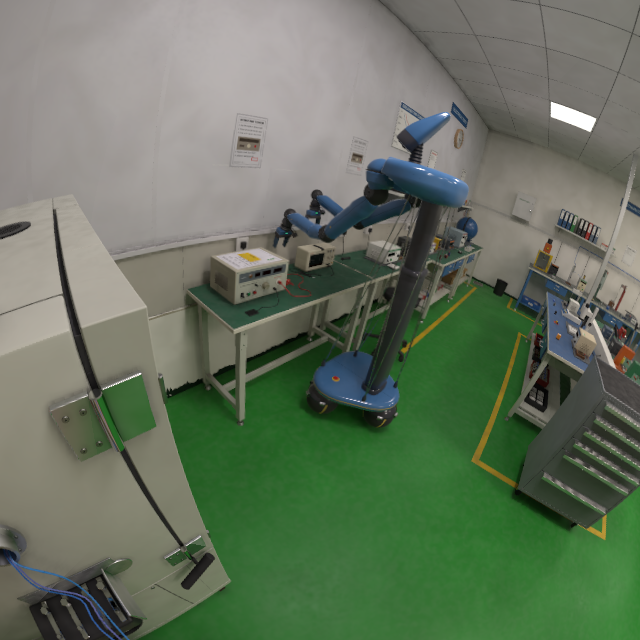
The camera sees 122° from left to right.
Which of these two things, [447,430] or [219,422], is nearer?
[219,422]

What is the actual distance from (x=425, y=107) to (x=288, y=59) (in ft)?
6.241

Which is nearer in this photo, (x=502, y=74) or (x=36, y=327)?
(x=36, y=327)

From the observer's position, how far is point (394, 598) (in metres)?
0.944

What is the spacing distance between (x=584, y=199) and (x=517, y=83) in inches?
118.08

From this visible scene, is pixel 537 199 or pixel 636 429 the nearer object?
pixel 636 429

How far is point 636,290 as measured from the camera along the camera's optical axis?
10.498 ft

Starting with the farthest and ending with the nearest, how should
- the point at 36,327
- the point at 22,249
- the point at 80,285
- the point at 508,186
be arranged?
1. the point at 508,186
2. the point at 22,249
3. the point at 80,285
4. the point at 36,327

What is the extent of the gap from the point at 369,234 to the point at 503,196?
3810 millimetres

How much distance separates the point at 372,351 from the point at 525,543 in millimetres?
1980

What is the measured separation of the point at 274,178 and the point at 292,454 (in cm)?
164.1

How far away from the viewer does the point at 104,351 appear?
207 mm

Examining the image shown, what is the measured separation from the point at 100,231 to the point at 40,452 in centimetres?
124.2

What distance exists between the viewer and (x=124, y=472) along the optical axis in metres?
0.270

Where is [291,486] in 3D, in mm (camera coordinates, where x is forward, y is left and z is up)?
(1447, 153, -896)

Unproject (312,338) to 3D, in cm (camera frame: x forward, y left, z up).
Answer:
(270.9, 6.8, -16.7)

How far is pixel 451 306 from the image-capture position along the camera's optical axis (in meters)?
3.977

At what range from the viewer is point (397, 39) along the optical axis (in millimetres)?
1680

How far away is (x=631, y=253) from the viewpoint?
3124 mm

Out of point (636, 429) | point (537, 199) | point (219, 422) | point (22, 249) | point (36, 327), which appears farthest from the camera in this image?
point (537, 199)

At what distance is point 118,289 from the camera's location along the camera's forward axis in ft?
0.781

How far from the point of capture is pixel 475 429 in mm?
2002

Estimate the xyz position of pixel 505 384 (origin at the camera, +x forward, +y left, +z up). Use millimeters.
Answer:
(2565, -1850, -643)
